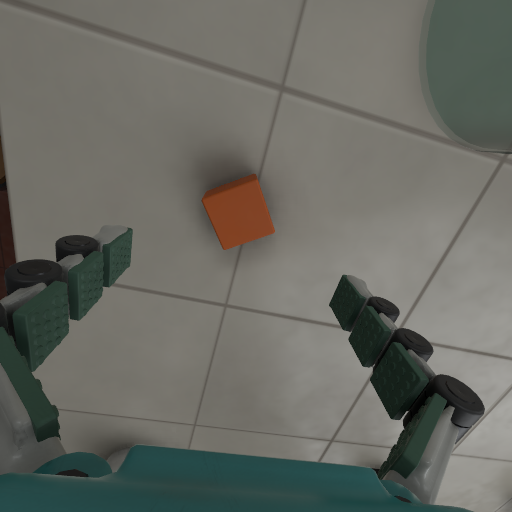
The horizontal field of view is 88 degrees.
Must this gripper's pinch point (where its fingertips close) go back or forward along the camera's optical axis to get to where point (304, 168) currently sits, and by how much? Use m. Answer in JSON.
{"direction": "forward", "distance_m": 0.096}

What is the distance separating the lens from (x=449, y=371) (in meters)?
0.370

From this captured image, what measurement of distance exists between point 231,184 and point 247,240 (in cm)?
5.1

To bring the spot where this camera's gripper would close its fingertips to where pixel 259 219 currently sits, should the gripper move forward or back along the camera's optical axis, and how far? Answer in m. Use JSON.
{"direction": "forward", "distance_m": 0.079}

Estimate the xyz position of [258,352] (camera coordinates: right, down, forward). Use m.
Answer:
(0.003, 0.123, 0.338)

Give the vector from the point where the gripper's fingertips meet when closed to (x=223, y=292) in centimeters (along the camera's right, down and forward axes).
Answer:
(-2.7, 3.3, 14.9)

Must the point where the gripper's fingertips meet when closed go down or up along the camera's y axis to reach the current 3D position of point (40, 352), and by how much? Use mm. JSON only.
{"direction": "down", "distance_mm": 21}

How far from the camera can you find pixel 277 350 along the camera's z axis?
0.338 meters

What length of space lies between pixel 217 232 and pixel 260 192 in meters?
0.051

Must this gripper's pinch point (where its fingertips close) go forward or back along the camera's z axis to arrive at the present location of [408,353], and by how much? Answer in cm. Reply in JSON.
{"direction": "back", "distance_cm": 4.9}

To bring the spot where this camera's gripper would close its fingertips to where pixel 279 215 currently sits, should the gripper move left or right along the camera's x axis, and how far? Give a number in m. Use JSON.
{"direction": "right", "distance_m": 0.033}

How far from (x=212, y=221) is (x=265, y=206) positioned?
47 millimetres

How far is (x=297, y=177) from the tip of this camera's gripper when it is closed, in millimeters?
137

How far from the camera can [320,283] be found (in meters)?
0.299

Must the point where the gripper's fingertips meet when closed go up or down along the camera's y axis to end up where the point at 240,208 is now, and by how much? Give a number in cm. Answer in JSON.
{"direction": "up", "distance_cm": 4.8}

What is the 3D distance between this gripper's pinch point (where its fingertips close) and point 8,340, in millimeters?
100

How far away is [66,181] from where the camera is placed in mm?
240

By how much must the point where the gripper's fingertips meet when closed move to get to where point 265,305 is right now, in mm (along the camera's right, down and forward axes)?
(20, 50, 159)

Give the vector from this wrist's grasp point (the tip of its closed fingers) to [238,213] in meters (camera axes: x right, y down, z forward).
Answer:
(-0.006, -0.044, 0.076)

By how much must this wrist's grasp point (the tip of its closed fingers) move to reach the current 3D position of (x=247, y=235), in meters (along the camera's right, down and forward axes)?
(0.002, -0.026, 0.085)
